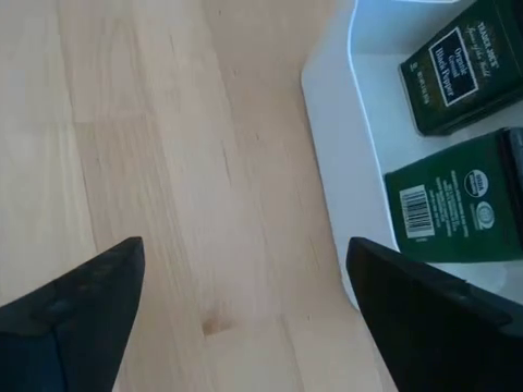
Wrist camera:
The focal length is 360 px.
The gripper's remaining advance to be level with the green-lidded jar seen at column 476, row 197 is 4.8 cm.
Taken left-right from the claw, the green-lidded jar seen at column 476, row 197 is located 10.3 cm right.
